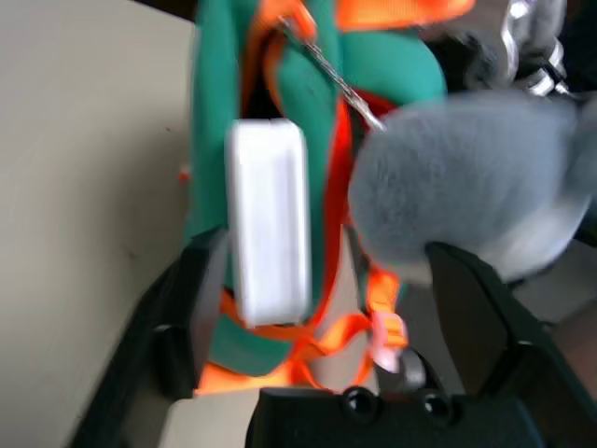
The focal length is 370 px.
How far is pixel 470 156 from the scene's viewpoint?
0.378ft

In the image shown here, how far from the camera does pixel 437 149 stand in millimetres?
119

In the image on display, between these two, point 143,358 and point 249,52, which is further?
point 249,52

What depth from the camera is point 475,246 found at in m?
0.12

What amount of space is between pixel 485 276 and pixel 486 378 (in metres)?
0.03

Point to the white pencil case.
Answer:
(269,219)

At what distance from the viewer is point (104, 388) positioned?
0.06 metres

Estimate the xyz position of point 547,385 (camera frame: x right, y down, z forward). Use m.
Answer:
(0.050, 0.032, 0.074)

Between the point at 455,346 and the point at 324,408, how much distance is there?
5.9cm

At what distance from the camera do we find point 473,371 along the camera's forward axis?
93 millimetres

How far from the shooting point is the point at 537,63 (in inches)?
9.89

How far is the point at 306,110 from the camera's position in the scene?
15.1 centimetres

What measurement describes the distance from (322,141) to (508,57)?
0.15 metres

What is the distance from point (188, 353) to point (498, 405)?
0.205 feet

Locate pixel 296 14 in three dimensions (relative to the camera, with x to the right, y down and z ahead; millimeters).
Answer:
(-1, -86, 150)

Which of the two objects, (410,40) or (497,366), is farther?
(410,40)

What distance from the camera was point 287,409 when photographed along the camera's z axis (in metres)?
0.06
